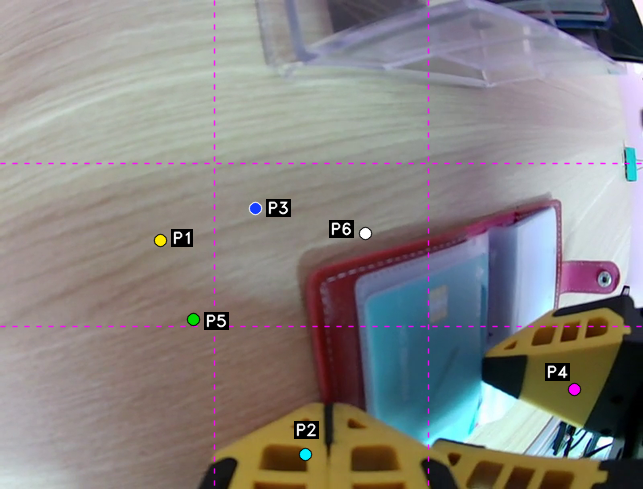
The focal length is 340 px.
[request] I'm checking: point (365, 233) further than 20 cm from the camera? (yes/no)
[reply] no
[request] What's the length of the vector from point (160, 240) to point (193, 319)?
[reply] approx. 1.9 cm
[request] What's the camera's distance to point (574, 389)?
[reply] approx. 9.2 cm
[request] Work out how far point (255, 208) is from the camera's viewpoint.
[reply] approx. 7.7 cm
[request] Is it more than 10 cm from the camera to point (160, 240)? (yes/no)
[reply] no
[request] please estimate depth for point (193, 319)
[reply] approx. 7.2 cm
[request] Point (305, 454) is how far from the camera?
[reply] approx. 6.8 cm
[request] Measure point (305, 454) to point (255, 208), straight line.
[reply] approx. 5.9 cm
